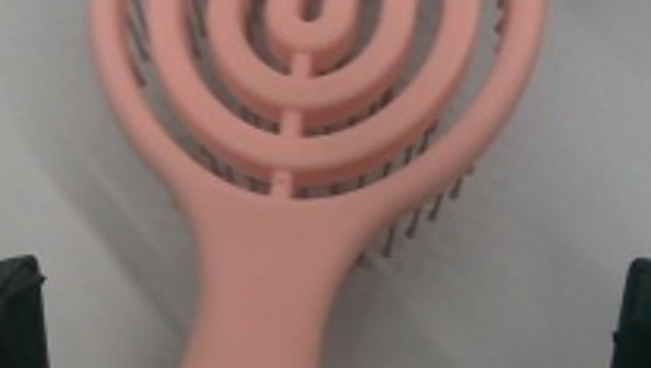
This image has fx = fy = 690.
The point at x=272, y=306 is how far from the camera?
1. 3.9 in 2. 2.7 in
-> 1.
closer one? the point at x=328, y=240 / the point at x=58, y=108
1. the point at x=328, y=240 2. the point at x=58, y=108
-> 1.
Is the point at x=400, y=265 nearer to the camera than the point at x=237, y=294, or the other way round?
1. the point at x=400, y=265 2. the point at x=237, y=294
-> 2.
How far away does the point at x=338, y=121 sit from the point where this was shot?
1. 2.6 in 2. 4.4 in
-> 2.
